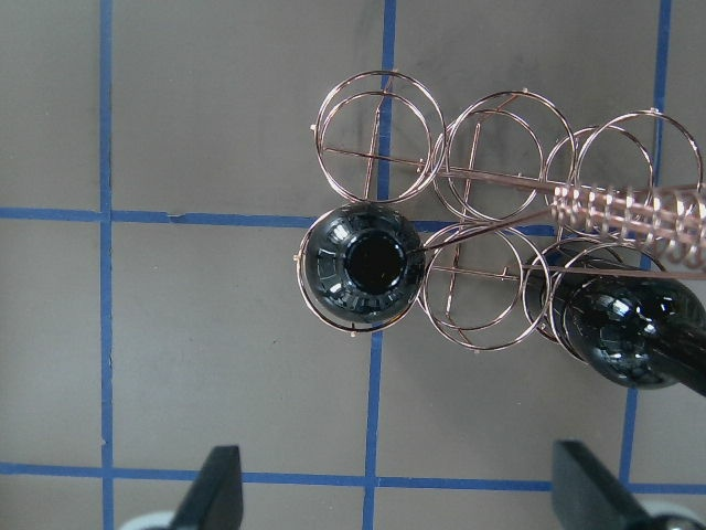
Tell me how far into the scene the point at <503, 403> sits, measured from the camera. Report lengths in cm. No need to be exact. 47
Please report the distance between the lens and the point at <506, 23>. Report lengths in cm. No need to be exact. 44
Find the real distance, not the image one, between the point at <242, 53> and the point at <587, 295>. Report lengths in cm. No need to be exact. 34
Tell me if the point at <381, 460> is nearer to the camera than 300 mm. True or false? False
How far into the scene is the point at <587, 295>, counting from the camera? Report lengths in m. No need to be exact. 0.32
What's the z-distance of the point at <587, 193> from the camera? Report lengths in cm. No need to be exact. 14
